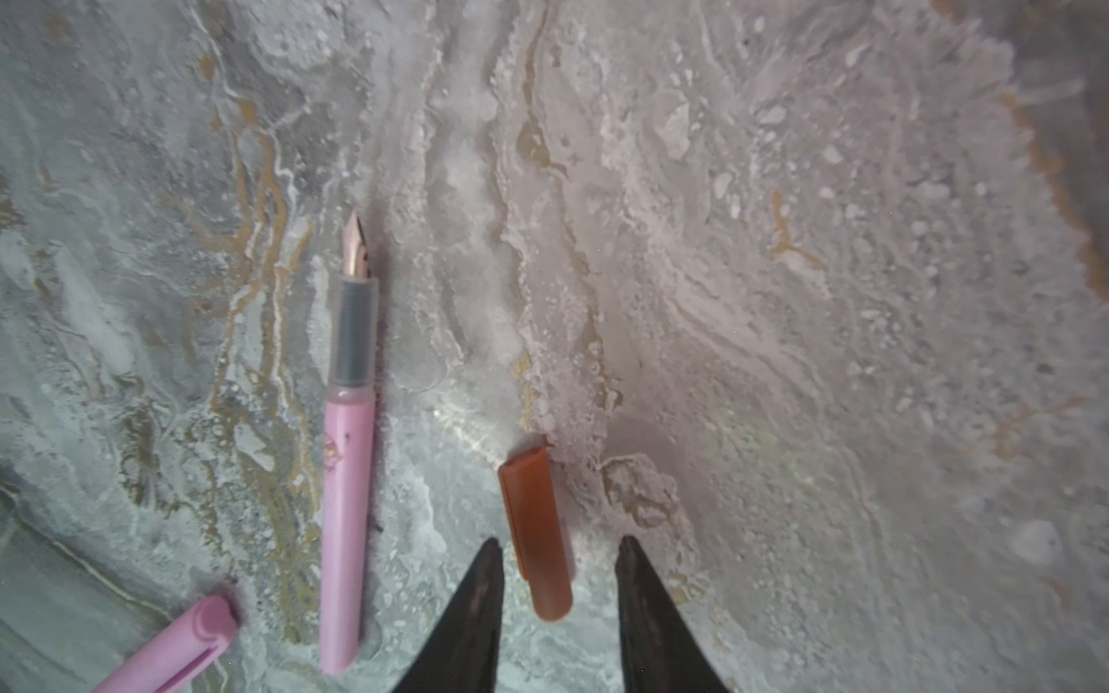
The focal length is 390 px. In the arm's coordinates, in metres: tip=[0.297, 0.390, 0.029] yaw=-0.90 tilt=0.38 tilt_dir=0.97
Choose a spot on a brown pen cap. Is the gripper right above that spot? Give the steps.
Brown pen cap: at (533, 534)
Going straight down, the gripper lands at: (560, 544)
Gap right in the picture ≈ -0.007 m
Gap up in the picture ≈ 0.003 m
Picture right, in the arm's axes = (cos(yaw), sin(yaw)) = (cos(-0.90), sin(-0.90)) = (0.622, -0.783)
Picture up, in the arm's axes = (-sin(yaw), cos(yaw)) = (0.783, 0.622)
Move = gap right × picture right + gap up × picture up = -0.007 × (0.622, -0.783) + 0.003 × (0.783, 0.622) = (-0.002, 0.007) m
Goal = tip + move = (0.297, 0.390) + (-0.002, 0.007) = (0.295, 0.397) m
Distance to move = √((-0.002)² + 0.007²) = 0.007 m
Lined up (within 0.02 m)? 0.007 < 0.02, so yes
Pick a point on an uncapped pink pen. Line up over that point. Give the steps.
Uncapped pink pen: at (346, 509)
Going straight down, the gripper lands at: (560, 544)
Gap right in the picture ≈ -0.059 m
Gap up in the picture ≈ 0.006 m
Picture right, in the arm's axes = (cos(yaw), sin(yaw)) = (cos(-0.90), sin(-0.90)) = (0.622, -0.783)
Picture up, in the arm's axes = (-sin(yaw), cos(yaw)) = (0.783, 0.622)
Move = gap right × picture right + gap up × picture up = -0.059 × (0.622, -0.783) + 0.006 × (0.783, 0.622) = (-0.032, 0.050) m
Goal = tip + move = (0.297, 0.390) + (-0.032, 0.050) = (0.265, 0.440) m
Distance to move = √((-0.032)² + 0.050²) = 0.059 m
Lined up to begin with (within 0.02 m)? 0.059 ≥ 0.02, so no
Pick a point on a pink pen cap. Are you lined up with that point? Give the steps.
Pink pen cap: at (180, 647)
Going straight down, the gripper lands at: (560, 544)
Gap right in the picture ≈ -0.116 m
Gap up in the picture ≈ -0.040 m
Picture right, in the arm's axes = (cos(yaw), sin(yaw)) = (cos(-0.90), sin(-0.90)) = (0.622, -0.783)
Picture up, in the arm's axes = (-sin(yaw), cos(yaw)) = (0.783, 0.622)
Move = gap right × picture right + gap up × picture up = -0.116 × (0.622, -0.783) + (-0.040) × (0.783, 0.622) = (-0.103, 0.066) m
Goal = tip + move = (0.297, 0.390) + (-0.103, 0.066) = (0.194, 0.456) m
Distance to move = √((-0.103)² + 0.066²) = 0.122 m
Lined up (within 0.02 m)? 0.122 ≥ 0.02, so no
